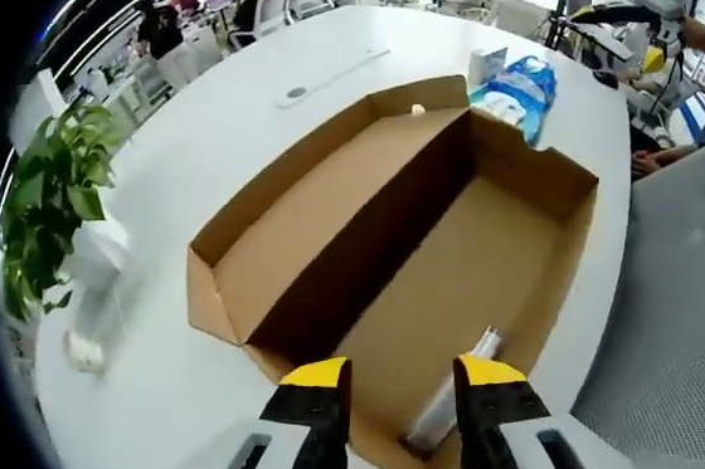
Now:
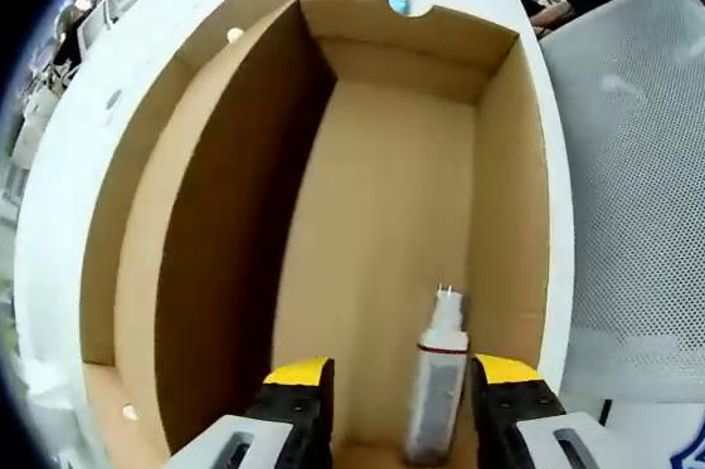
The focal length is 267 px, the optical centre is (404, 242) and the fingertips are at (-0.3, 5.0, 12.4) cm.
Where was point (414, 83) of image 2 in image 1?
[526, 194]
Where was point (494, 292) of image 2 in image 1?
[522, 338]
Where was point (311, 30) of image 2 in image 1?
[471, 132]
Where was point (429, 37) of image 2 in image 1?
[542, 167]
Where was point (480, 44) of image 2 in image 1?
[573, 182]
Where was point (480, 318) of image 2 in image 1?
[506, 356]
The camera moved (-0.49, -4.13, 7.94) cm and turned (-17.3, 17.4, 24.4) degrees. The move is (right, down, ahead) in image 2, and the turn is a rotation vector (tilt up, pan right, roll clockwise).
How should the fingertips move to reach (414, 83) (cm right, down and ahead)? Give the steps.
Match in image 1: (526, 194)
Lens distortion: too large to triangulate
Depth ~ 19.3 cm
Right of the camera ~ 0.9 cm
Down from the camera ~ -13.2 cm
From the fingertips = (right, down, depth) - fingertips = (0.9, -13.2, 19.3) - (-0.3, 5.0, 12.4) = (1.2, -18.2, 6.9) cm
Between the fingers? no
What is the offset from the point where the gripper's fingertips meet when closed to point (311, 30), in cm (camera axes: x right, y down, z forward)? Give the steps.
Match in image 1: (471, 132)
Lens distortion: too large to triangulate
Depth ~ 13.5 cm
Right of the camera ~ -6.6 cm
Down from the camera ~ -14.9 cm
From the fingertips = (right, down, depth) - fingertips = (-6.6, -14.9, 13.5) - (-0.3, 5.0, 12.4) = (-6.3, -19.9, 1.1) cm
Between the fingers? no
